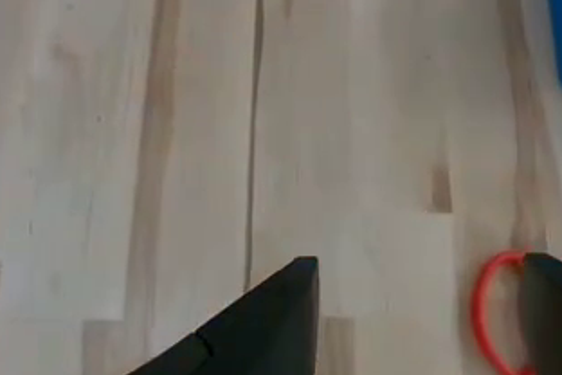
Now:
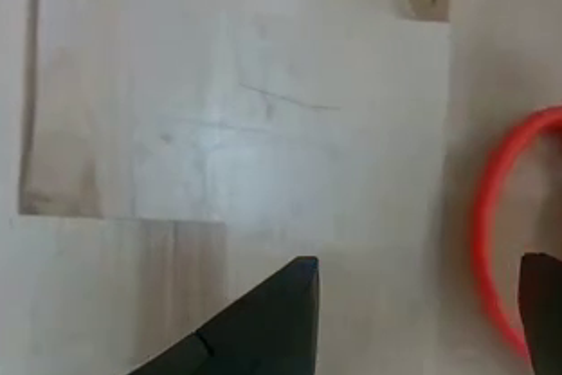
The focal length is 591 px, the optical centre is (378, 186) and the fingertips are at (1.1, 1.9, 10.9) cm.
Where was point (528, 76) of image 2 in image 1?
[490, 237]
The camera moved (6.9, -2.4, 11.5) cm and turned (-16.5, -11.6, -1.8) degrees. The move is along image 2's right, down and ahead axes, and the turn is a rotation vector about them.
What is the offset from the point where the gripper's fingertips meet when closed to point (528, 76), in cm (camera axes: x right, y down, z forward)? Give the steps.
Same point in image 1: (490, 237)
Lens distortion: small
Without the rotation = (490, 237) rotated by (16.5, 11.6, 1.8) degrees = (626, 68)
Disparity in x = 626 − 528 = 98 px
Pixels from centre = 626 − 378 = 248 px
Depth = (focal length × move right − pixels from centre × move ahead) / disparity = (591 × 6.9 − 248 × 11.5) / 98 = (4077.9 − 2852) / 98 = 1225.9 / 98 = 12.5 cm
Right of the camera = (x − centre x) × depth / focal length = (528 − 378) × 12.5 / 591 = 3.2 cm
Down from the camera = (y − centre y) × depth / focal length = (76 − 186) × 12.5 / 591 = -2.3 cm
From the fingertips = (right, down, depth) − fingertips = (3.2, -2.3, 12.5) − (1.1, 1.9, 10.9) = (2.1, -4.2, 1.6) cm
Would closing now pinch that exact spot? no
